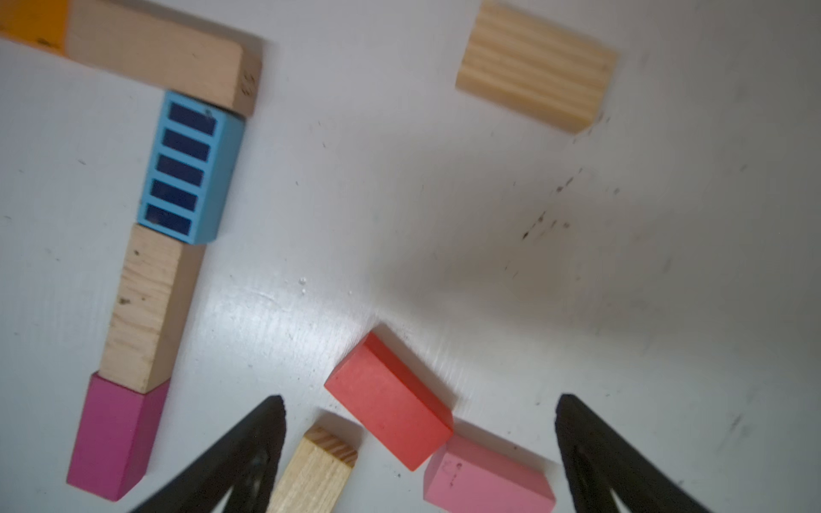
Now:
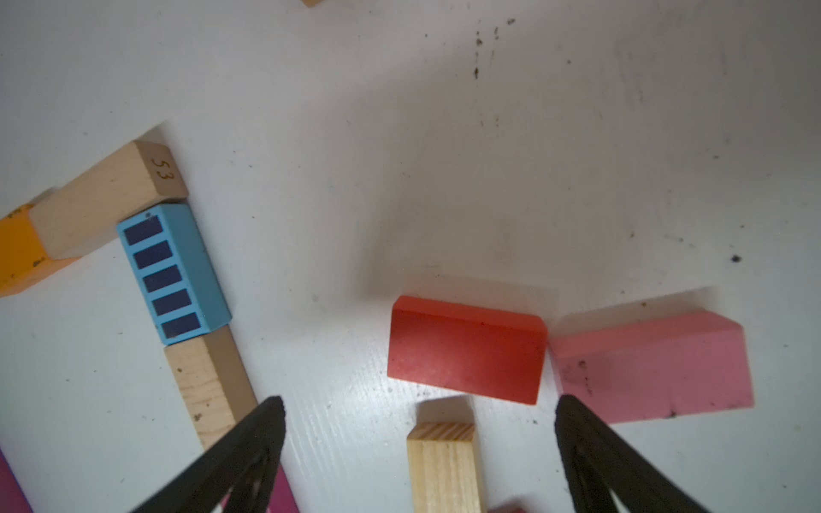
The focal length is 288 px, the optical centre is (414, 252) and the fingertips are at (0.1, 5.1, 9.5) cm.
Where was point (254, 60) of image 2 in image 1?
[387, 77]
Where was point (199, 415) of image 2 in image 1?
[127, 301]
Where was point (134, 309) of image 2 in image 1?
[125, 163]
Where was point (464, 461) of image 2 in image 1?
[338, 479]
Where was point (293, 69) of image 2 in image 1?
[411, 112]
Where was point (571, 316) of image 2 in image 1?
[469, 424]
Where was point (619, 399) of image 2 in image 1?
[466, 502]
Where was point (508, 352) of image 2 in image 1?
[420, 427]
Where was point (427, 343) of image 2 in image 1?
[370, 384]
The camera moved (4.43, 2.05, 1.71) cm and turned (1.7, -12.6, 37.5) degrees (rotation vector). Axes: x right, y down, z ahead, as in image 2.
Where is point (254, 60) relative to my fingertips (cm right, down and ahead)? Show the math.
In image 1: (387, 77)
Lens distortion: small, but non-square pixels can throw off triangulation
Depth ≈ 13.1 cm
Right of the camera ≈ -7.4 cm
Down from the camera ≈ -8.1 cm
From the fingertips = (right, down, depth) − fingertips = (-7.4, -8.1, 13.1) − (0.1, 5.1, 9.5) = (-7.5, -13.2, 3.6) cm
Would the fingertips close on that exact spot? no
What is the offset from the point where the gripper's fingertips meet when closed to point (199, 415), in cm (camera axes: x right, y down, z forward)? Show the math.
In image 1: (127, 301)
Lens distortion: small
Without the rotation = (127, 301) rotated by (-1.7, 12.6, -37.5) degrees = (301, 426)
Parallax in x = 301 − 199 = 102 px
Pixels from centre = 301 − 414 = -113 px
Depth = (focal length × move right − pixels from centre × move ahead) / parallax = (288 × 4.43 − (-113) × 1.71) / 102 = (1275.84 − (-193.23)) / 102 = 1469.07 / 102 = 14.4 cm
Right of the camera ≈ -10.8 cm
Down from the camera ≈ 7.7 cm
From the fingertips = (right, down, depth) − fingertips = (-10.8, 7.7, 14.4) − (0.1, 5.1, 9.5) = (-10.9, 2.6, 4.9) cm
Would the fingertips close on that exact spot? no
